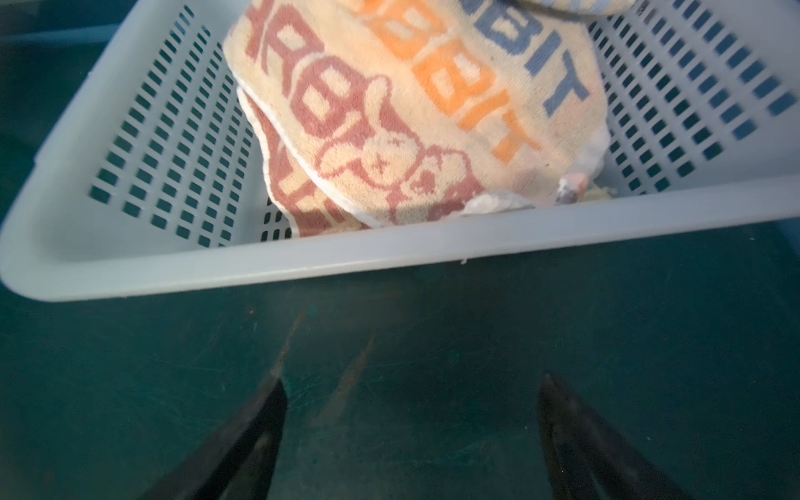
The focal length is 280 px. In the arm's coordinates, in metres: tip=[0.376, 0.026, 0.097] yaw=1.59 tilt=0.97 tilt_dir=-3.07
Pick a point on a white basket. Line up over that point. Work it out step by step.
White basket: pixel (146, 183)
Spot straight below the gripper: (410, 393)
Offset right in the image ≈ -0.137 m
Offset up in the image ≈ 0.096 m
Image right, in the arm's axes = (cos(yaw), sin(yaw)) = (cos(1.59), sin(1.59)) = (-0.019, 1.000)
Image up, in the arm's axes = (-sin(yaw), cos(yaw)) = (-1.000, -0.019)
Move = offset right × image right + offset up × image up = -0.137 × (-0.019, 1.000) + 0.096 × (-1.000, -0.019) = (-0.093, -0.139) m
Target = tip + move = (0.376, 0.026) + (-0.093, -0.139) = (0.283, -0.113) m
Distance to move = √((-0.093)² + (-0.139)²) = 0.167 m
Already lined up (within 0.02 m)? 0.167 ≥ 0.02, so no
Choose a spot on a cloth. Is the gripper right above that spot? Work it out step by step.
Cloth: pixel (426, 105)
Spot straight below the gripper: (410, 393)
Offset right in the image ≈ 0.018 m
Offset up in the image ≈ 0.138 m
Image right, in the arm's axes = (cos(yaw), sin(yaw)) = (cos(1.59), sin(1.59)) = (-0.019, 1.000)
Image up, in the arm's axes = (-sin(yaw), cos(yaw)) = (-1.000, -0.019)
Move = offset right × image right + offset up × image up = 0.018 × (-0.019, 1.000) + 0.138 × (-1.000, -0.019) = (-0.138, 0.015) m
Target = tip + move = (0.376, 0.026) + (-0.138, 0.015) = (0.238, 0.041) m
Distance to move = √((-0.138)² + 0.015²) = 0.139 m
Lined up (within 0.02 m)? 0.139 ≥ 0.02, so no
